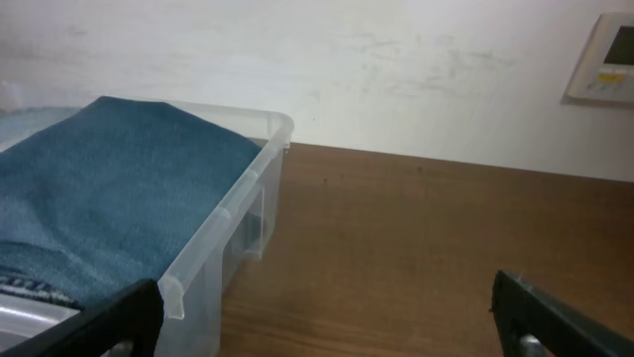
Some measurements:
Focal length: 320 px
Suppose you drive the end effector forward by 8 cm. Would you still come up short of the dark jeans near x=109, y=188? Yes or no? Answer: yes
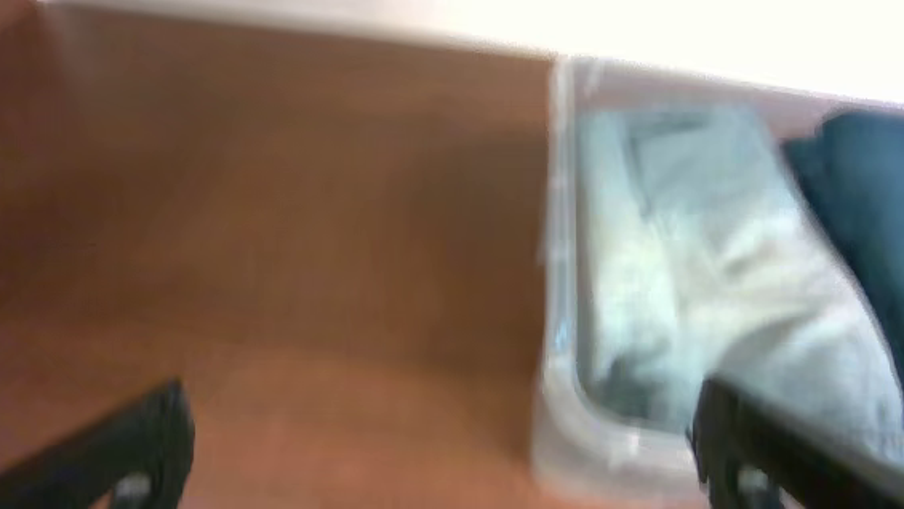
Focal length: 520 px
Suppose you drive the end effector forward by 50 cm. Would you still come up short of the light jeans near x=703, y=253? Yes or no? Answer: no
